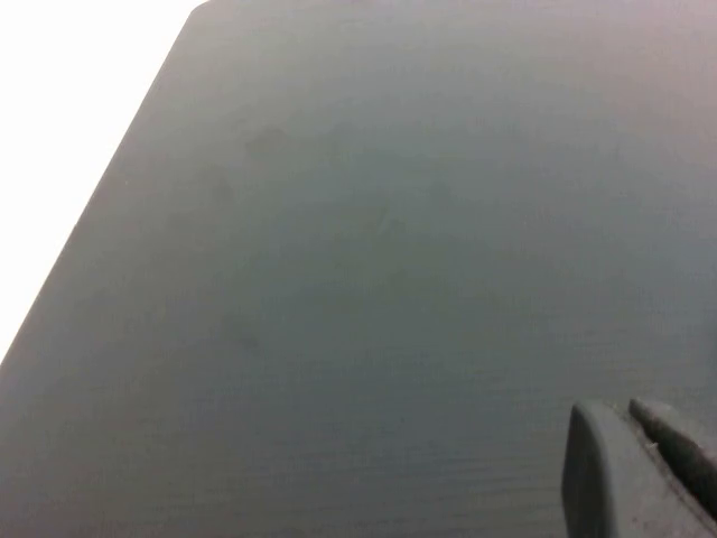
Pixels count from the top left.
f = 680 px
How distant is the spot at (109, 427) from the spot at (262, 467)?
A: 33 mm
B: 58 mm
B: 58 mm
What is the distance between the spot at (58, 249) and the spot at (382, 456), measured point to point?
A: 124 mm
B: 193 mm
B: 193 mm
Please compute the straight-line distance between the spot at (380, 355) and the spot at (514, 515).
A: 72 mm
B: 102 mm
A: 72 mm
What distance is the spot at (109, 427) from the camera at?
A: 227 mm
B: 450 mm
A: 227 mm
